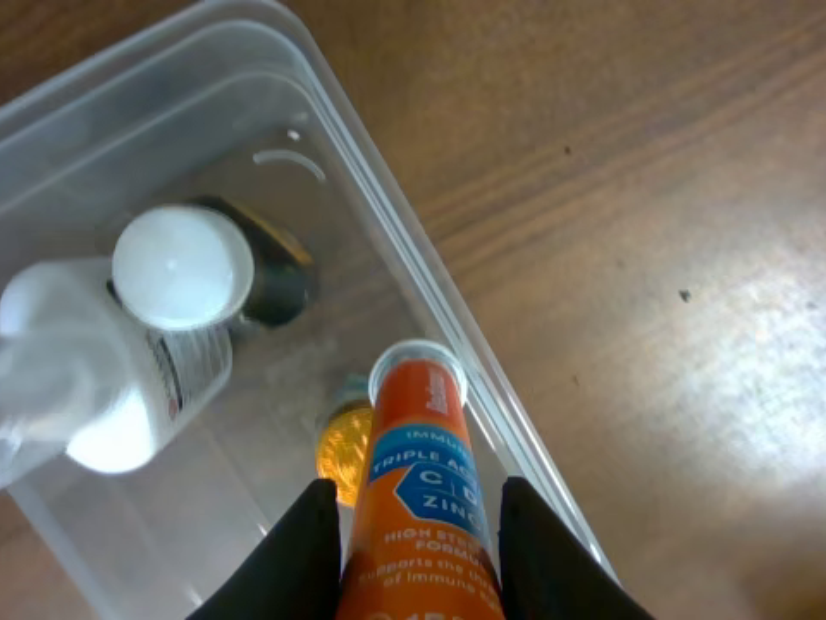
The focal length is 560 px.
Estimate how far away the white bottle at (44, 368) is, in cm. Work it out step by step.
True span ≈ 4.9 cm
Endpoints: (25, 270), (61, 451)
Span in the image = √((61 - 25)² + (451 - 270)²) = 185 px
Depth = focal length · true span / span in the image = 560 · 4.9 / 185 = 14.8 cm
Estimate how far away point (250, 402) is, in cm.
25.6
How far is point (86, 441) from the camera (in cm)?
15.2
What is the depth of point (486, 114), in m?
0.249
